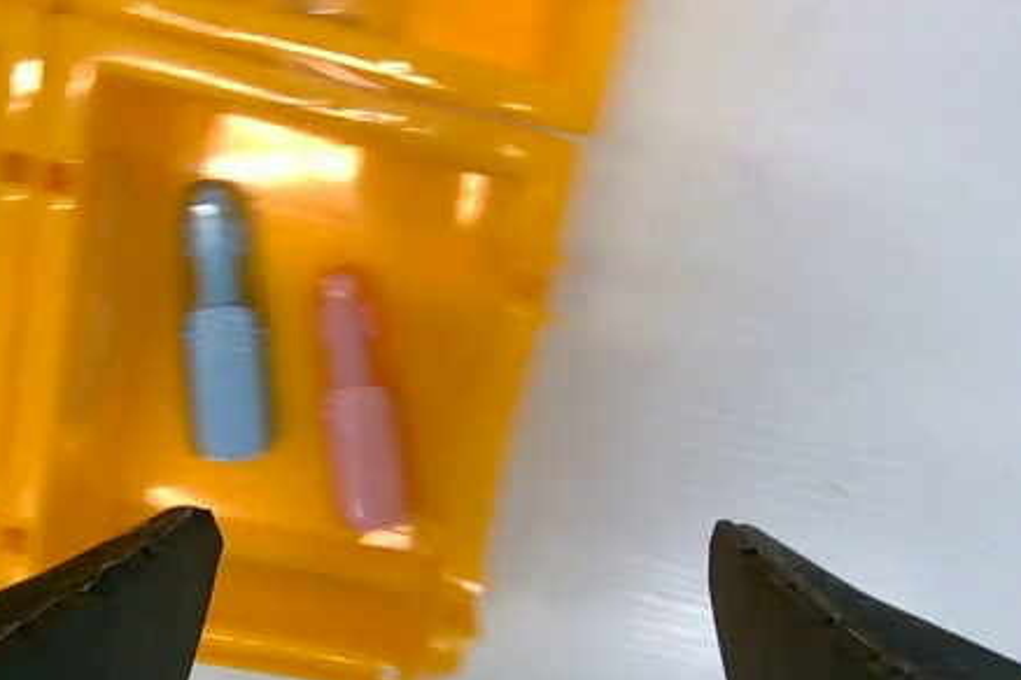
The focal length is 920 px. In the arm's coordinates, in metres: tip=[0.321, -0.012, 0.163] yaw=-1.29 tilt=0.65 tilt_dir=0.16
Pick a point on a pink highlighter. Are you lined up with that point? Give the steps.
Pink highlighter: at (362, 436)
Spot straight below the gripper: (435, 372)
Gap right in the picture ≈ -0.023 m
Gap up in the picture ≈ -0.018 m
Picture right, in the arm's axes = (cos(yaw), sin(yaw)) = (cos(-1.29), sin(-1.29)) = (0.277, -0.961)
Picture up, in the arm's axes = (-sin(yaw), cos(yaw)) = (0.961, 0.277)
Move = gap right × picture right + gap up × picture up = -0.023 × (0.277, -0.961) + (-0.018) × (0.961, 0.277) = (-0.024, 0.017) m
Goal = tip + move = (0.321, -0.012) + (-0.024, 0.017) = (0.297, 0.005) m
Distance to move = √((-0.024)² + 0.017²) = 0.029 m
Lined up (within 0.02 m)? 0.029 ≥ 0.02, so no
